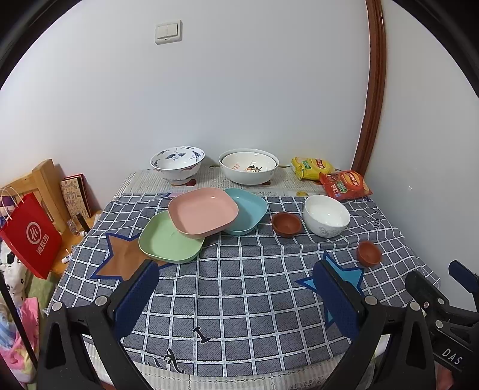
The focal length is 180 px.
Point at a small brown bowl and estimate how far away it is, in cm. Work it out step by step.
Location: (286, 224)
Edges: (271, 225), (302, 225)
Size in the image = 302 - 271 = 31 px
Real size ~ 7.1 cm
Distance = focal length * real size / size in the image = 180 * 7.1 / 31 = 41.2 cm
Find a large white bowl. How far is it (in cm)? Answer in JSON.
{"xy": [248, 166], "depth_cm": 65.2}
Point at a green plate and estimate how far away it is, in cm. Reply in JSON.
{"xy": [169, 238], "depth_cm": 39.2}
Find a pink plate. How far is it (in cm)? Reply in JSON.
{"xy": [204, 211], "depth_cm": 41.8}
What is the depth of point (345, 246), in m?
0.37
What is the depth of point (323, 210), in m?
0.45
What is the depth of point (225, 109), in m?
0.57
